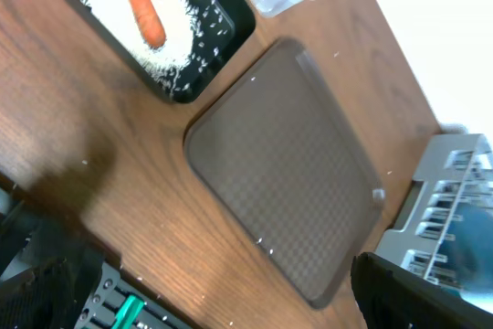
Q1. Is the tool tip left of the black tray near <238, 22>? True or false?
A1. true

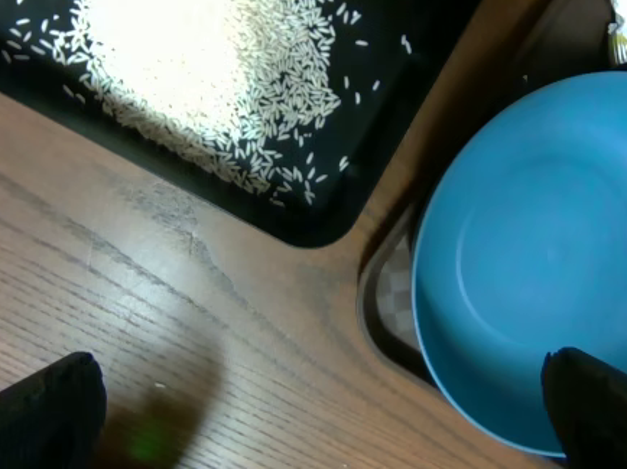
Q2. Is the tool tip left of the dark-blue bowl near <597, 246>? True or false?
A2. true

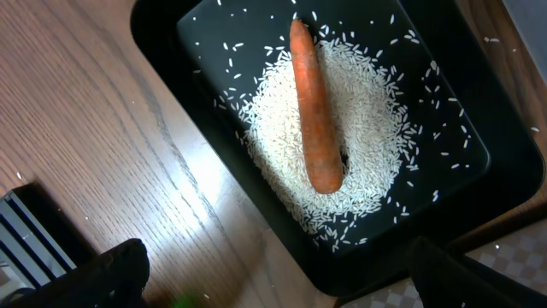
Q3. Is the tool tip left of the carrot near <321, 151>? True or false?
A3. true

